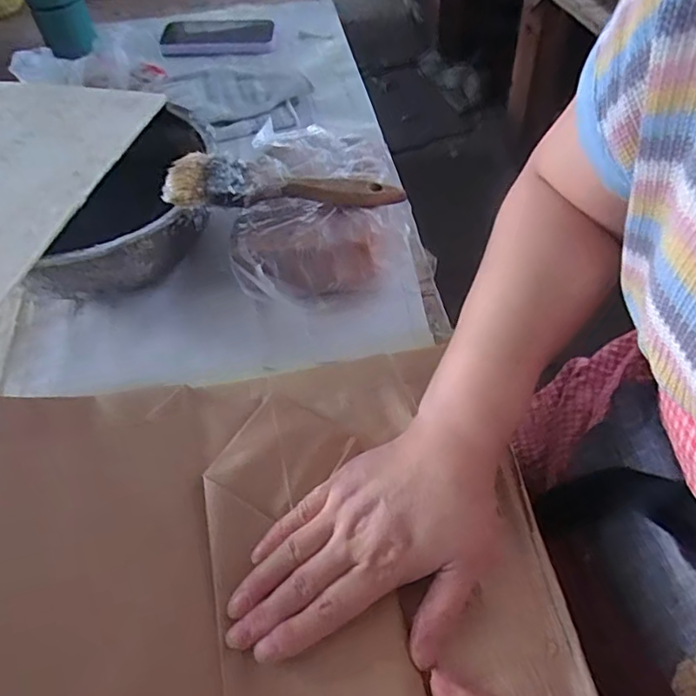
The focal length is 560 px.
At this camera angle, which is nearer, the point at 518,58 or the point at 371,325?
the point at 371,325

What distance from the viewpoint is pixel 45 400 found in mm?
403

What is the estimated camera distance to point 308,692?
287 mm

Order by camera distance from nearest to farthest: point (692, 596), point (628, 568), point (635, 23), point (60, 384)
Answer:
1. point (635, 23)
2. point (692, 596)
3. point (628, 568)
4. point (60, 384)

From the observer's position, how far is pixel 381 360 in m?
0.416

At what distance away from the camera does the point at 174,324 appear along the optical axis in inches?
17.82

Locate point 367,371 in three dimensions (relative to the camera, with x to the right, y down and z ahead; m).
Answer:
(0.015, 0.017, 0.411)

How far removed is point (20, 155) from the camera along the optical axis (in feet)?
1.568

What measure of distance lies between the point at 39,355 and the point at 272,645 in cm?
29.1

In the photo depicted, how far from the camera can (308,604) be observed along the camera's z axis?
0.299 meters

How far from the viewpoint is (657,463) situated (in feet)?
1.027

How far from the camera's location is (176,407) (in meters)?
0.398

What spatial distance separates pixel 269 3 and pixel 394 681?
876 millimetres

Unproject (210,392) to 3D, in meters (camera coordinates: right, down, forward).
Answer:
(-0.099, 0.032, 0.409)

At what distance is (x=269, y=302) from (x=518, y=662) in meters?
0.296

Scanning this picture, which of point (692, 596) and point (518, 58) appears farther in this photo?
point (518, 58)

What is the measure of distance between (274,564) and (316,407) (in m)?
0.112

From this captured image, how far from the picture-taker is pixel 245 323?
0.451 meters

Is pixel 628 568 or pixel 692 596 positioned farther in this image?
pixel 628 568

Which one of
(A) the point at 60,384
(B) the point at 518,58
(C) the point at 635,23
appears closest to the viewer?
(C) the point at 635,23

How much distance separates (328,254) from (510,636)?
273 mm

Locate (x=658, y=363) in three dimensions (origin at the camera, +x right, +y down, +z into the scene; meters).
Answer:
(0.149, 0.008, 0.264)

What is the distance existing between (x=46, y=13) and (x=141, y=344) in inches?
22.79
